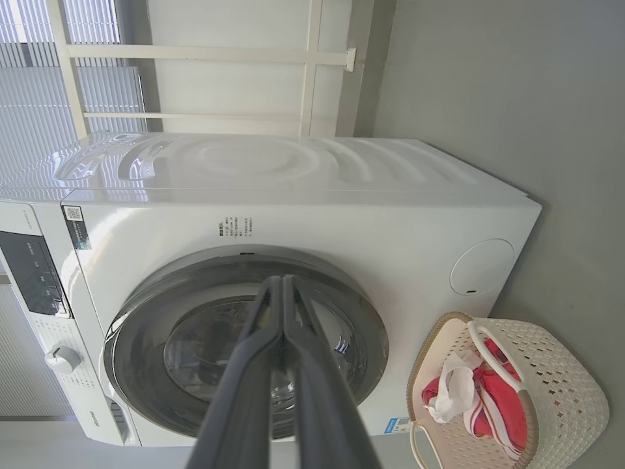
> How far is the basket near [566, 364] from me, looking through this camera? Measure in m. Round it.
about 0.42 m
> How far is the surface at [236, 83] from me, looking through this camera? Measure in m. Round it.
about 1.06 m
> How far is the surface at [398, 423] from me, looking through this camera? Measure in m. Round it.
about 0.69 m
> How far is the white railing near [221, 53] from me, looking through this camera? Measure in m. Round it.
about 0.99 m
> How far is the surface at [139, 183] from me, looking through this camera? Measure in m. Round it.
about 0.41 m
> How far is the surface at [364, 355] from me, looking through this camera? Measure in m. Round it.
about 0.51 m
